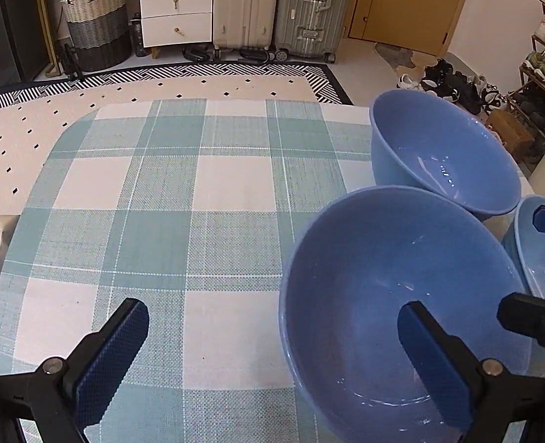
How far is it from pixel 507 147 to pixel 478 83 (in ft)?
2.982

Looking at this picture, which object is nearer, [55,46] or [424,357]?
[424,357]

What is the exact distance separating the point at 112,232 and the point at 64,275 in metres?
0.072

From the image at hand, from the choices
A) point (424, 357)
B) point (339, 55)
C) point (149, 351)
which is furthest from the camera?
point (339, 55)

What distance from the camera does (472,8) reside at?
1.899 m

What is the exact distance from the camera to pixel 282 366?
9.17 inches

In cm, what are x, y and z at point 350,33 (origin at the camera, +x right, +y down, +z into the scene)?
(73.3, -174.3, 232.1)

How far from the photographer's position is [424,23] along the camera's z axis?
7.293 feet

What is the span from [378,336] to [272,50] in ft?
6.715

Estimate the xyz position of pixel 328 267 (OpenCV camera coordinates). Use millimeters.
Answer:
(43, 35, 227)

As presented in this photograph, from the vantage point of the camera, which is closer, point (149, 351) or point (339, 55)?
point (149, 351)

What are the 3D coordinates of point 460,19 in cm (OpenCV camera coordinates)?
(197.6, -208.4, 213.6)

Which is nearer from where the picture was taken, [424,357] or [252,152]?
[424,357]

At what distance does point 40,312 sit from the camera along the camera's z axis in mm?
223

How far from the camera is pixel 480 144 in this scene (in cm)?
32.8

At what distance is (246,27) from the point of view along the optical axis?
1624 millimetres

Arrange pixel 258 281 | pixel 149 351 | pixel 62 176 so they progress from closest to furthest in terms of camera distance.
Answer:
pixel 149 351, pixel 258 281, pixel 62 176

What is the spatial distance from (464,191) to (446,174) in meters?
0.038

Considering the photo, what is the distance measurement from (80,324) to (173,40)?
6.378 ft

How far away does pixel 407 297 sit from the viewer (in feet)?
0.850

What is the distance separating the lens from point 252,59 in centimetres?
178.2

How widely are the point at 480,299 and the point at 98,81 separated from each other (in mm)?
2071

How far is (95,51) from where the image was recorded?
1.511 meters
